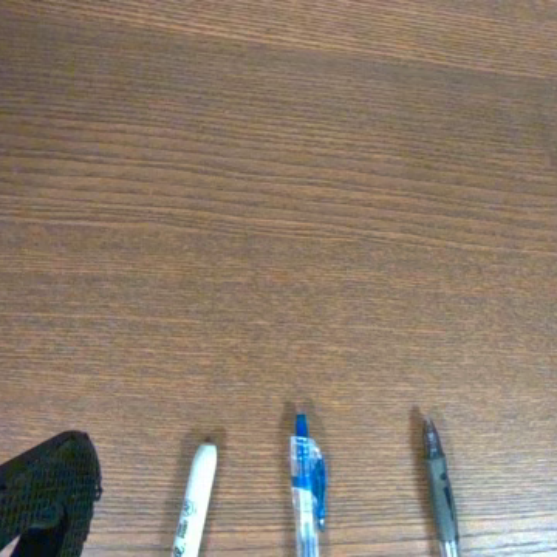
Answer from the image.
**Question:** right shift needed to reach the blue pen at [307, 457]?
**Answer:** no

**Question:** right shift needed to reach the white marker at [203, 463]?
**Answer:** no

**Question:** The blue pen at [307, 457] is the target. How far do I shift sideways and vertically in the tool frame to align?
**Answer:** left 0.7 in; down 4.2 in

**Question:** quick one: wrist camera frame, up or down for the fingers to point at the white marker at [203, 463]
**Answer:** down

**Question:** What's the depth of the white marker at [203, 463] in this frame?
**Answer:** 9.1 in

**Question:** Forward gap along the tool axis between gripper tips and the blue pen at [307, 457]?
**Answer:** 4.1 in

